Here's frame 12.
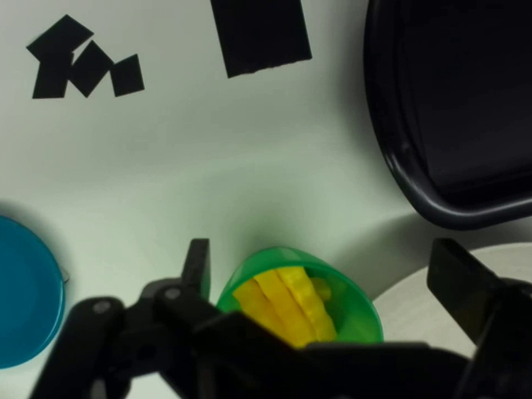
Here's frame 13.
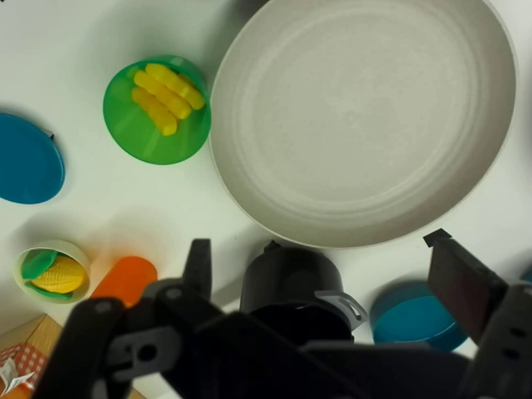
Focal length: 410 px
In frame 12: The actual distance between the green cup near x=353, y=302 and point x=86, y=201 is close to 16.3 centimetres.
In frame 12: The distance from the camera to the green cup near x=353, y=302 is 20.3 centimetres.
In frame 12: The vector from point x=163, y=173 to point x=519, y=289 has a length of 18.3 centimetres.
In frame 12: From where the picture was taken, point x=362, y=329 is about 20.0 centimetres away.
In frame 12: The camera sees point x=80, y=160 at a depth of 23.5 centimetres.
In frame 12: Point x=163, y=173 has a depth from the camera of 23.9 centimetres.
